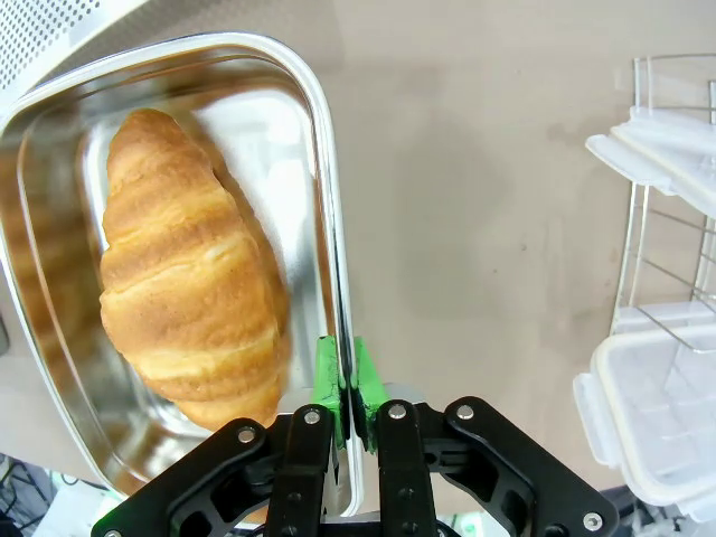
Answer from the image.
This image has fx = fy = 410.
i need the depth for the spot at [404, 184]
267 millimeters.
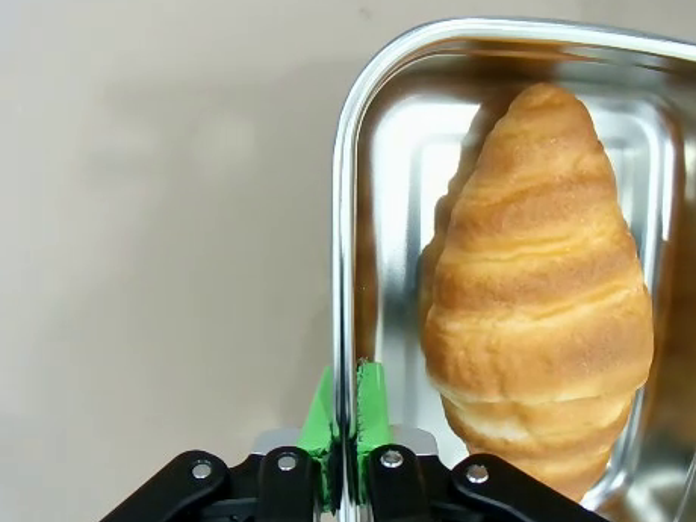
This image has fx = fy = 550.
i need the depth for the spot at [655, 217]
197 millimeters.
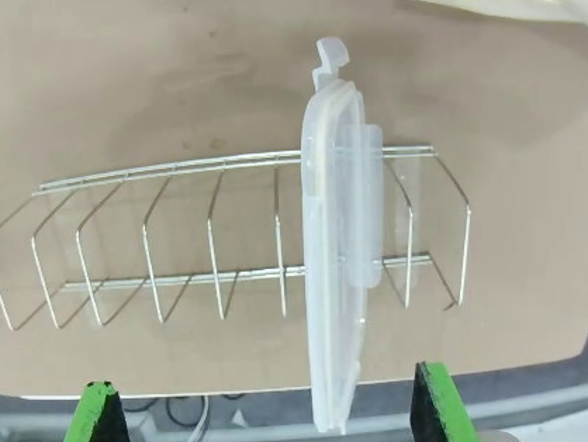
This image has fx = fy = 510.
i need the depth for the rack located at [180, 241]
387 millimeters.
